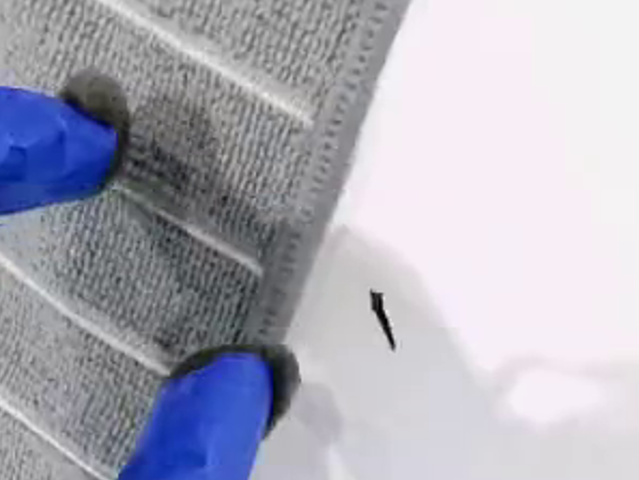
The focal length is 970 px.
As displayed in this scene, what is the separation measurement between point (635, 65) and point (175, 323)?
8.3cm

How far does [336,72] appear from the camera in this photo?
14.0 centimetres

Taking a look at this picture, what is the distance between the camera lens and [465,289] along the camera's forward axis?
0.468 feet

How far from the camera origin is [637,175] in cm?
12.9

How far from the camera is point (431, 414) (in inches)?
5.91

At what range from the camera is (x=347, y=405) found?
15.6 cm

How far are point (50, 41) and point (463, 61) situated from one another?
66 millimetres

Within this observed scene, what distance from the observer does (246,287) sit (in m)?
0.15

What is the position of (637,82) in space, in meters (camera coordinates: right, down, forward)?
(0.041, -0.020, 0.126)

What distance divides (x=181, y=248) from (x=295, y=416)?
33 mm

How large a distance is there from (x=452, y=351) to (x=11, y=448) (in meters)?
0.09

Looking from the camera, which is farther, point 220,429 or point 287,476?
point 287,476

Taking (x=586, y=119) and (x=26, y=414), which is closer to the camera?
(x=586, y=119)

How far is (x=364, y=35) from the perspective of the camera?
0.14m

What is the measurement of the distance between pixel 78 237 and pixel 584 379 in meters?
0.09

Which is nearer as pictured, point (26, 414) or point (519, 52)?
point (519, 52)

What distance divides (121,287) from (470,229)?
61 mm

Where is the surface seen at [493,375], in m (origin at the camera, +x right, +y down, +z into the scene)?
(0.026, 0.020, 0.144)

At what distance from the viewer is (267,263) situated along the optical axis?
6.01 inches

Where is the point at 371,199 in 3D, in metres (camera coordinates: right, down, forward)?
(0.008, -0.006, 0.144)

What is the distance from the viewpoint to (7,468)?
18.5 cm
